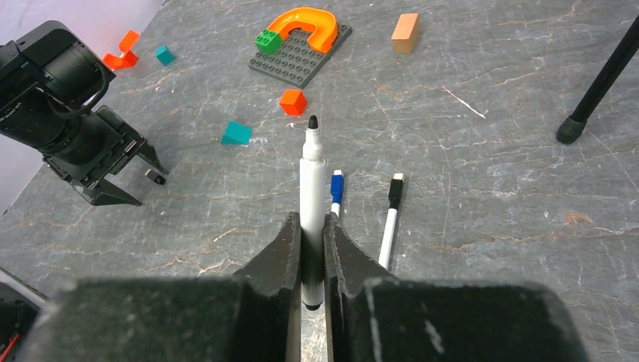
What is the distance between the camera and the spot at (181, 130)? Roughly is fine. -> Roughly 53 centimetres from the viewpoint.
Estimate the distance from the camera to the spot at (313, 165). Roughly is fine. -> It's roughly 11 centimetres from the lens.
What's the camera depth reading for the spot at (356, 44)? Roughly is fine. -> 49 centimetres or so.
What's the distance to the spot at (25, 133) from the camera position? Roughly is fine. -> The spot at (25, 133) sits about 32 centimetres away.
